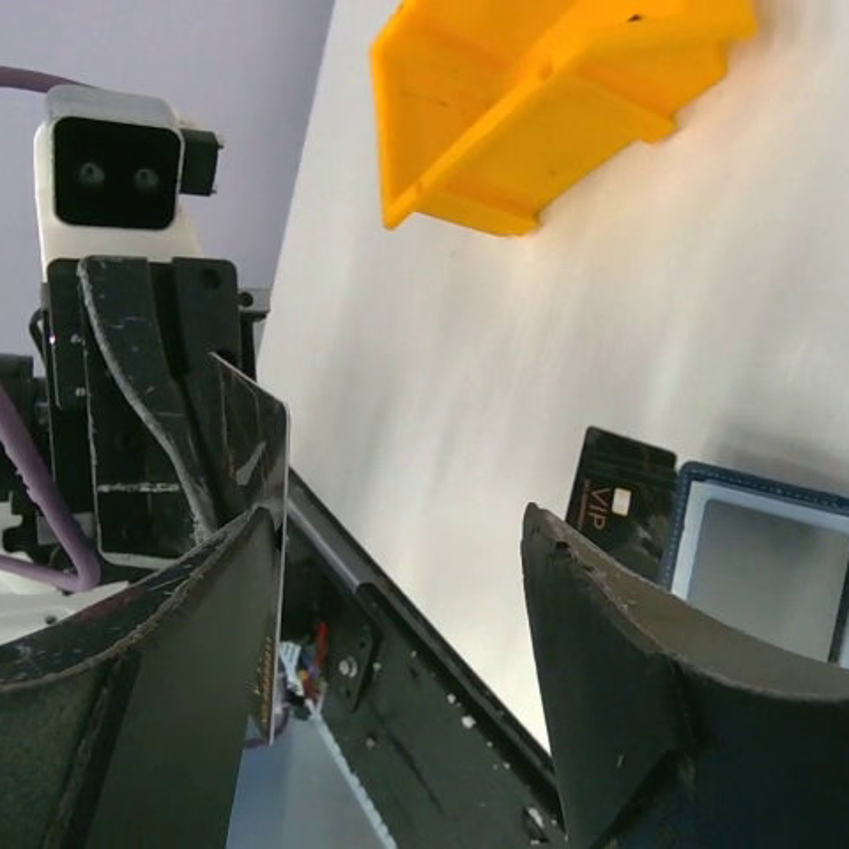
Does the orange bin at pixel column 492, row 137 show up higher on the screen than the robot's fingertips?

yes

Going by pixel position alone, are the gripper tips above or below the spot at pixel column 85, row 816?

above

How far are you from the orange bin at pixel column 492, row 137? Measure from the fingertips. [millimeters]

213

